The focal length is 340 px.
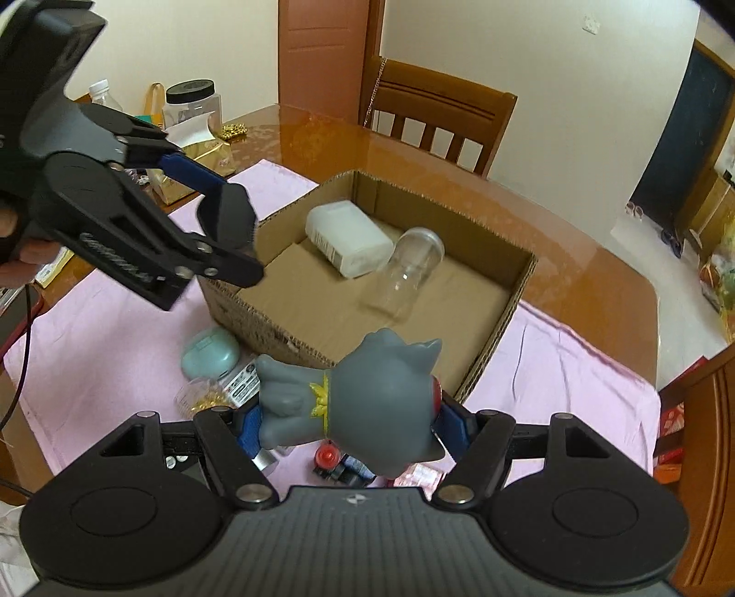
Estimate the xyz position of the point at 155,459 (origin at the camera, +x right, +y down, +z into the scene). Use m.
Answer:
(-0.046, 0.033, 0.064)

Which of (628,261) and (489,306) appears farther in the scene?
(628,261)

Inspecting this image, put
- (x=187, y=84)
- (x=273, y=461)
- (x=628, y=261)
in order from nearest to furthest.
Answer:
(x=273, y=461) < (x=187, y=84) < (x=628, y=261)

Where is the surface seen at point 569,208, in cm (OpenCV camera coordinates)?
(131.5, -65.2, 172.5)

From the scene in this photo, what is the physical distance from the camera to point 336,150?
581 mm

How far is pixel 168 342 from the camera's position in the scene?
31.6cm

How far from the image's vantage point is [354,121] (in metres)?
2.12

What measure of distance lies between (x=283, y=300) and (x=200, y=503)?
11.79 inches

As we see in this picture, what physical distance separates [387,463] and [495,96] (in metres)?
0.83

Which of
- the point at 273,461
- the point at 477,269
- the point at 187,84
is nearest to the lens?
the point at 273,461

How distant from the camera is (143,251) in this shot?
0.10 m

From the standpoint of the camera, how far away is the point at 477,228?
35.9 cm

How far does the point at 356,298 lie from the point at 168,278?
0.25m

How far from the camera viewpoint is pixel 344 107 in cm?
195.4

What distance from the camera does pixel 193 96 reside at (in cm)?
44.4

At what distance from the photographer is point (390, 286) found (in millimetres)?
364

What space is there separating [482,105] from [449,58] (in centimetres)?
137.9

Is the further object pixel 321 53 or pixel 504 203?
pixel 321 53

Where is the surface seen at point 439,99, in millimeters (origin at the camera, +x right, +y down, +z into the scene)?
(212, -541, 716)

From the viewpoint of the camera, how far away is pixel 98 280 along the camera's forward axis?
0.36 meters

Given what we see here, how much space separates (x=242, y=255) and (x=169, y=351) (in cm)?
20.5

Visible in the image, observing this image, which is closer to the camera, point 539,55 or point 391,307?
point 391,307

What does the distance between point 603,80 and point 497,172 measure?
0.95 meters
